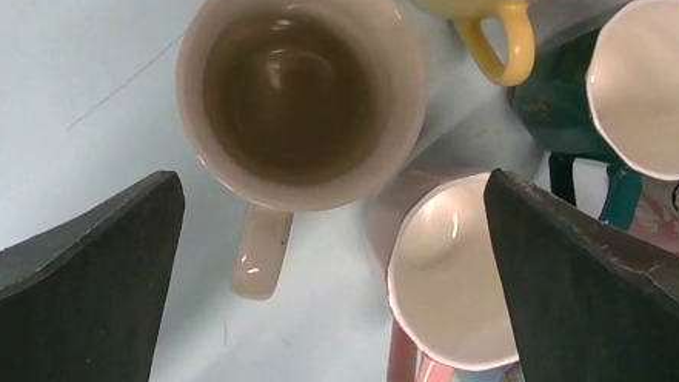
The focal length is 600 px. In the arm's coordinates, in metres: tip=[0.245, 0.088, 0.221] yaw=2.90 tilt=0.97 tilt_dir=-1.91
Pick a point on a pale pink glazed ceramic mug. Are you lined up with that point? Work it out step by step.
Pale pink glazed ceramic mug: at (428, 225)
Where the gripper would land if lowered straight down: (304, 175)
Offset right in the image ≈ 0.073 m
Offset up in the image ≈ -0.029 m
Image right, in the arm's axes = (cos(yaw), sin(yaw)) = (cos(2.90), sin(2.90)) = (-0.971, 0.239)
Image up, in the arm's axes = (-sin(yaw), cos(yaw)) = (-0.239, -0.971)
Move = offset right · image right + offset up · image up = 0.073 · (-0.971, 0.239) + (-0.029) · (-0.239, -0.971) = (-0.064, 0.046) m
Goal = tip + move = (0.245, 0.088) + (-0.064, 0.046) = (0.181, 0.134) m
Length of the move = √((-0.064)² + 0.046²) = 0.079 m
Lined up (within 0.02 m)? 0.079 ≥ 0.02, so no
